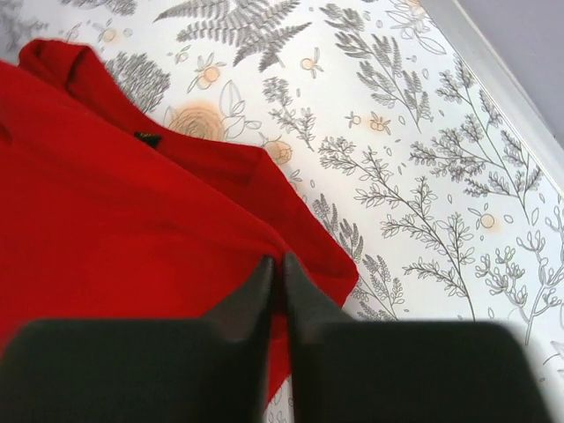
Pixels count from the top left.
The TCP must translate sideways to align with the red cloth at column 118, row 228, by 9.8 centimetres to the left.
The gripper's remaining advance to be level with the red cloth at column 118, row 228 is 4.6 centimetres.
